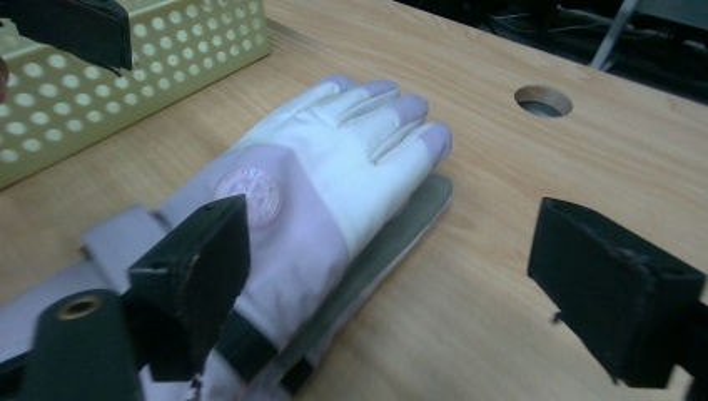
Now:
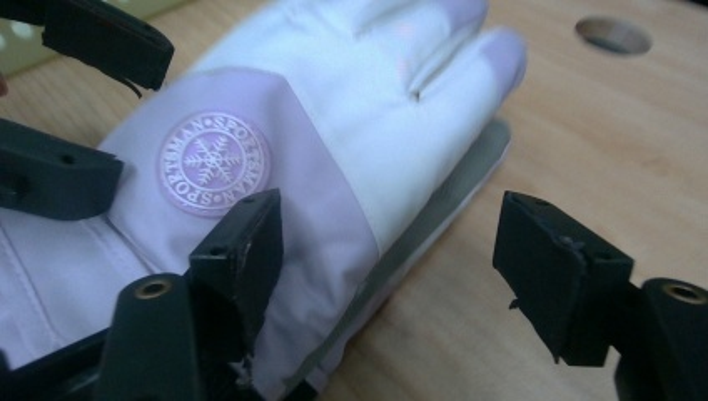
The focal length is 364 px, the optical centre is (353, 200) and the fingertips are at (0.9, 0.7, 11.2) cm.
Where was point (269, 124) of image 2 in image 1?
[283, 176]
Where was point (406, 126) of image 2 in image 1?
[368, 179]
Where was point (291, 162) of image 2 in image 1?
[296, 200]
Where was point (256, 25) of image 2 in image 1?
[275, 120]
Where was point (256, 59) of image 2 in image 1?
[275, 139]
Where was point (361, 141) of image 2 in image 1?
[339, 187]
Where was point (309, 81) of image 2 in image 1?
[308, 152]
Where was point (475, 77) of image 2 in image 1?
[414, 151]
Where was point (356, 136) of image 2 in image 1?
[336, 184]
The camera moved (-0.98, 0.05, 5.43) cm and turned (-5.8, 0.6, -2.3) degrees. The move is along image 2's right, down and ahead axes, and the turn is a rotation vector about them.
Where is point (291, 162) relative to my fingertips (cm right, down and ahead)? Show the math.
Match in image 1: (296, 200)
Lens distortion: too large to triangulate
Estimated depth ≈ 8.7 cm
Right of the camera = (x − centre x) × depth ÷ focal length = (291 − 353) × 8.7 ÷ 364 = -1.5 cm
Down from the camera = (y − centre y) × depth ÷ focal length = (162 − 200) × 8.7 ÷ 364 = -0.9 cm
Offset = (right, down, depth) − fingertips = (-1.5, -0.9, 8.7) − (0.9, 0.7, 11.2) = (-2.4, -1.6, -2.5) cm
Between the fingers? no
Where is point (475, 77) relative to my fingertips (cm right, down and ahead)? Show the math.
Match in image 1: (414, 151)
Lens distortion: small
With the camera's turn undone = (414, 151) rotated by (5.8, -0.6, 2.3) degrees = (414, 115)
Shift in x = 414 − 475 = -61 px
Pixels from centre = 414 − 353 = 61 px
Depth = (focal length × move right − pixels from centre × move ahead) ÷ shift = (364 × (-0.98) − 61 × 5.43) ÷ (-61) = (-356.72 − 331.23) ÷ (-61) = -687.95 ÷ (-61) = 11.3 cm
Right of the camera = (x − centre x) × depth ÷ focal length = (475 − 353) × 11.3 ÷ 364 = 3.8 cm
Down from the camera = (y − centre y) × depth ÷ focal length = (77 − 200) × 11.3 ÷ 364 = -3.8 cm
Offset = (right, down, depth) − fingertips = (3.8, -3.8, 11.3) − (0.9, 0.7, 11.2) = (2.9, -4.5, 0.1) cm
Between the fingers? no
